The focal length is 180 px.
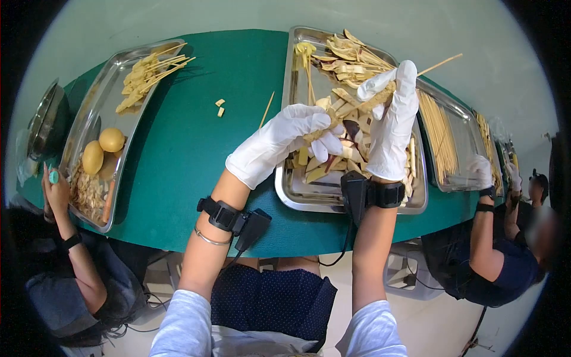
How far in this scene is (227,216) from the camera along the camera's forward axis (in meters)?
0.241

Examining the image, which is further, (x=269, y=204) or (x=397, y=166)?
(x=269, y=204)

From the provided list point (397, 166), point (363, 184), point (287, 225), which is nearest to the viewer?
point (397, 166)

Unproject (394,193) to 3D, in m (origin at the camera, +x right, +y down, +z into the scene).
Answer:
(0.148, 0.021, 0.215)

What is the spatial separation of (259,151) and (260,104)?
164 mm

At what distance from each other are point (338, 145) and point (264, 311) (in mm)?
423

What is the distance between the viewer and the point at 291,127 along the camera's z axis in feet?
0.737

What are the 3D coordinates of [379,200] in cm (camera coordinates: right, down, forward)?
(13.3, 3.0, 23.1)

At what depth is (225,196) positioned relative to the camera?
9.60 inches

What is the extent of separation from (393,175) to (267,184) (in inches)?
8.24

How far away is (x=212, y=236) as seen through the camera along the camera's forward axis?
237 mm

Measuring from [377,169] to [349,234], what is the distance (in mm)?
136

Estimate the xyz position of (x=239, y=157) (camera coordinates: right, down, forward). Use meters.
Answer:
(-0.060, -0.029, 0.239)

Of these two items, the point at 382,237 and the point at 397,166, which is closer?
the point at 397,166

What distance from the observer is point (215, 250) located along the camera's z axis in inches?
9.52

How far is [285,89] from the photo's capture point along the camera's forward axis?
317 mm

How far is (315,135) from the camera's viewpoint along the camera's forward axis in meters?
0.240

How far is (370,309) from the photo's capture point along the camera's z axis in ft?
0.685

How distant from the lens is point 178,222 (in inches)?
11.25

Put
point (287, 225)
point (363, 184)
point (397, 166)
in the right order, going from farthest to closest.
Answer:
point (287, 225)
point (363, 184)
point (397, 166)

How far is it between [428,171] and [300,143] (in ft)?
1.254

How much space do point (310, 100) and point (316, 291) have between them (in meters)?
0.481
